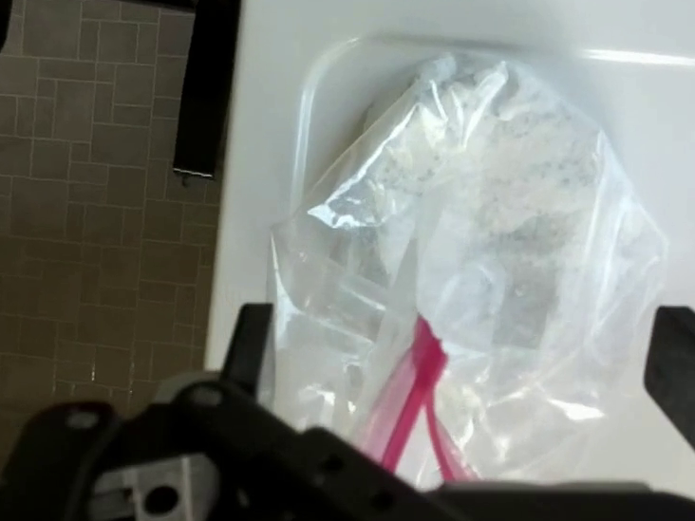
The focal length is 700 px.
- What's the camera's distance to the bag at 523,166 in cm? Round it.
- about 33 cm
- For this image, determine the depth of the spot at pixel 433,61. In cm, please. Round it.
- about 33 cm
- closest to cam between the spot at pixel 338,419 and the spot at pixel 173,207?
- the spot at pixel 338,419
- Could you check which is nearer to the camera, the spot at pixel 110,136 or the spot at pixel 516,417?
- the spot at pixel 516,417
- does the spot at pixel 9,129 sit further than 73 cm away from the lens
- yes
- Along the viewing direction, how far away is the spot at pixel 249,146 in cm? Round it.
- about 34 cm
